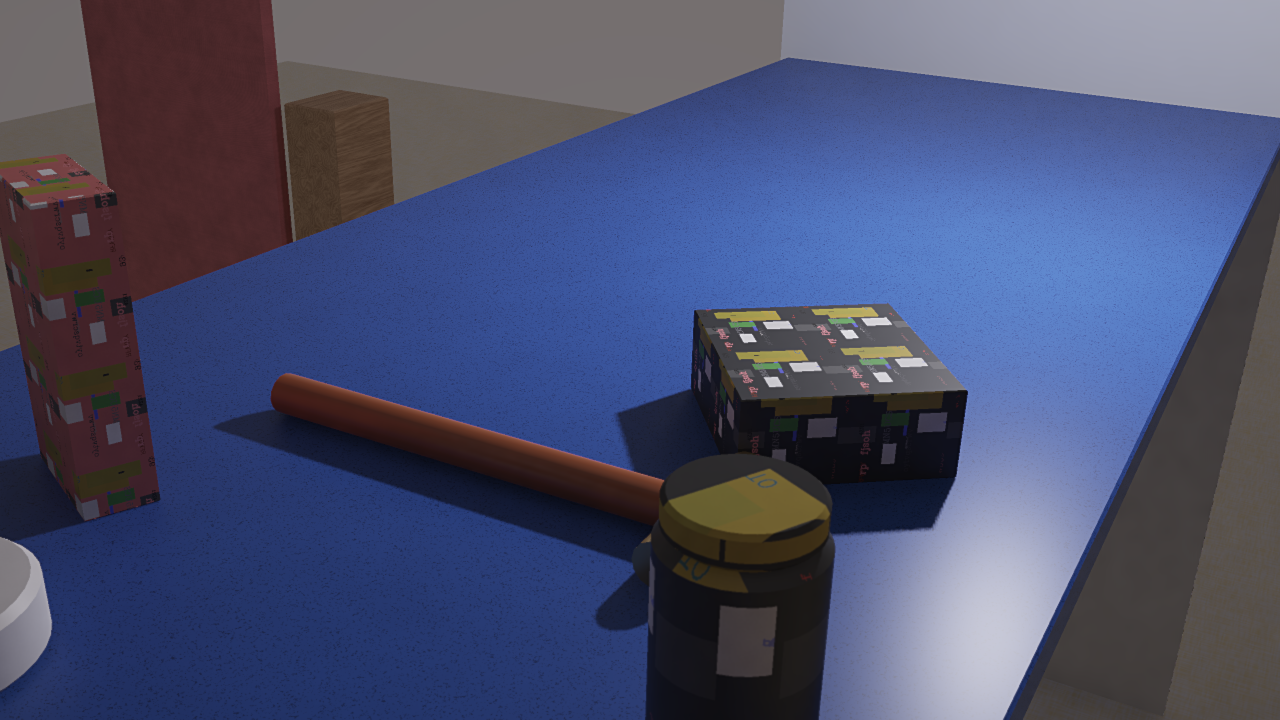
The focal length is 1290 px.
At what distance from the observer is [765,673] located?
1.467 feet

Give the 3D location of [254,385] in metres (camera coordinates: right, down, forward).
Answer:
(-0.252, 0.017, 0.840)

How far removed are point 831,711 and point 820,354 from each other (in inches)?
10.41

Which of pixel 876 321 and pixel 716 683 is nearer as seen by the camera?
pixel 716 683

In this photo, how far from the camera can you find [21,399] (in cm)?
81.3

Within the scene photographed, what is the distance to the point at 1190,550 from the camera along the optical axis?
6.226 ft

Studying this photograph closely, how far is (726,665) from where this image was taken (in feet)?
1.462

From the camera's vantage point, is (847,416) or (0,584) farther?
(847,416)

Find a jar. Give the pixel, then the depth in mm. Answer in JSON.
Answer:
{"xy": [739, 592], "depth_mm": 433}

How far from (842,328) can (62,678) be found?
0.477 metres

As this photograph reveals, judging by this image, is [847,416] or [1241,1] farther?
[1241,1]

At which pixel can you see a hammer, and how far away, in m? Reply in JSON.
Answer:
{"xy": [478, 452], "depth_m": 0.722}

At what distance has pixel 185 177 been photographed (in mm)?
3039

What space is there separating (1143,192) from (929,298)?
1.400 ft

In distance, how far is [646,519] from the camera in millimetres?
679

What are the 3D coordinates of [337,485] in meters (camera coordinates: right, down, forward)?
(-0.170, 0.070, 0.722)

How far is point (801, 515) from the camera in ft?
1.447

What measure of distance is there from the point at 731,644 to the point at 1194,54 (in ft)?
4.890

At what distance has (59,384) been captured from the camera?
65.0 cm
